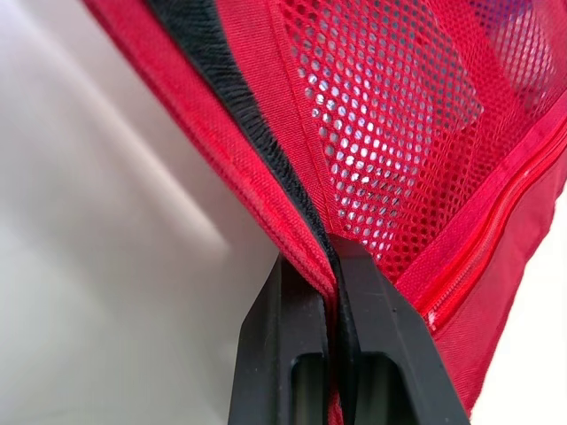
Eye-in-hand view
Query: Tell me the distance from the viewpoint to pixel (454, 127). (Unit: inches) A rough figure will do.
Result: 5 in.
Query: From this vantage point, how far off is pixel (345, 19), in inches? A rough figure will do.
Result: 4 in.
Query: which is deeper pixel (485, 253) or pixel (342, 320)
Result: Pixel (485, 253).
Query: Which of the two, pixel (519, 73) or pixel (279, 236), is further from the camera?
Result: Pixel (519, 73).
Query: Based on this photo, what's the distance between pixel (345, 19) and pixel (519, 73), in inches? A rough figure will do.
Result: 4 in.
